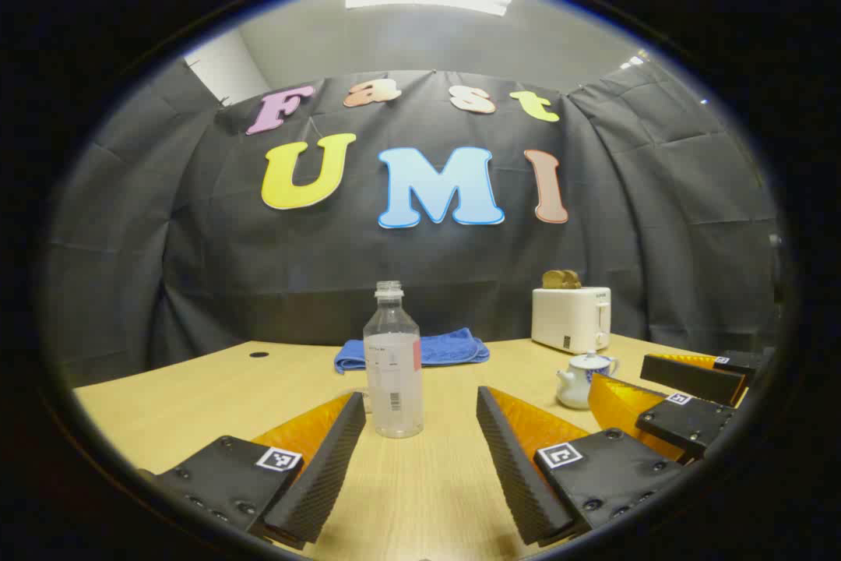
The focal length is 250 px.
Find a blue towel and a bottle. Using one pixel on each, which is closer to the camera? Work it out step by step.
Blue towel: at (452, 347), depth ≈ 58.0 cm
Bottle: at (390, 329), depth ≈ 25.0 cm
Depths: 25.0 < 58.0
Answer: bottle
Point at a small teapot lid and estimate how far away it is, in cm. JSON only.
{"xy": [587, 361], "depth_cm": 27.8}
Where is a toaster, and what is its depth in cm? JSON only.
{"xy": [570, 320], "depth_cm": 49.1}
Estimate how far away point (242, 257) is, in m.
0.692
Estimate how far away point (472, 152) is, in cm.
70.5
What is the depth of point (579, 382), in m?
0.259
